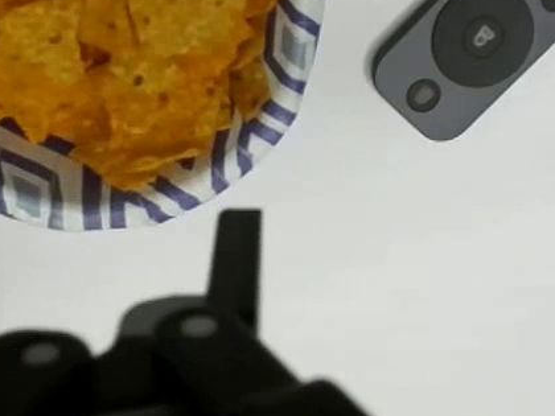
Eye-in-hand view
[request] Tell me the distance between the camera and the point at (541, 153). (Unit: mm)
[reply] 382
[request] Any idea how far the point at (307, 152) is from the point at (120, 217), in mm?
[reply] 79
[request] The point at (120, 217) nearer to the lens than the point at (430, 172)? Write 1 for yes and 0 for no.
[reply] 1
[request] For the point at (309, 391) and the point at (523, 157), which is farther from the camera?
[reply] point at (523, 157)
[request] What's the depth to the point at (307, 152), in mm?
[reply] 366
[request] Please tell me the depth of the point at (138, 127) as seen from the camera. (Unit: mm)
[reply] 329
